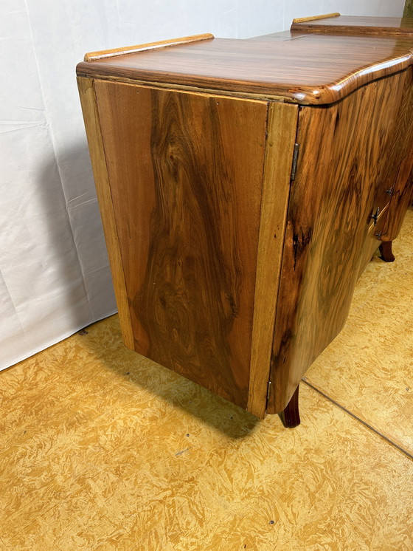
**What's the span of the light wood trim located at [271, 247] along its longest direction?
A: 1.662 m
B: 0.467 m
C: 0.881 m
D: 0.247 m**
B: 0.467 m

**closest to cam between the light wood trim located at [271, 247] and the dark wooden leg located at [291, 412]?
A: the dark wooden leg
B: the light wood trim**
B: the light wood trim

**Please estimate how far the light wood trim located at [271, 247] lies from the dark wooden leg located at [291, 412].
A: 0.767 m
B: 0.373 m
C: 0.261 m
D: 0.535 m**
D: 0.535 m

